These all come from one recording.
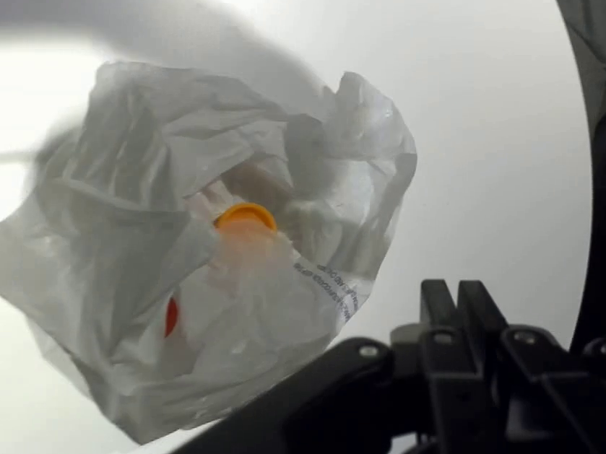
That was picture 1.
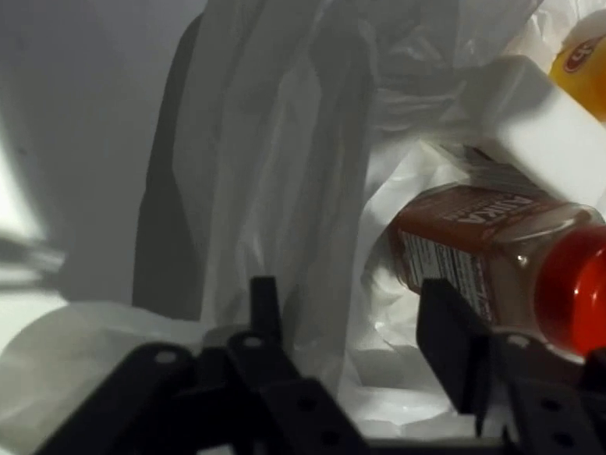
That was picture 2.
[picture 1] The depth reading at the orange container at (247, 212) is 44.5 centimetres.
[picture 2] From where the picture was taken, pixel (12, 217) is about 21.5 centimetres away.
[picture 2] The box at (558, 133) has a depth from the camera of 23.4 centimetres.
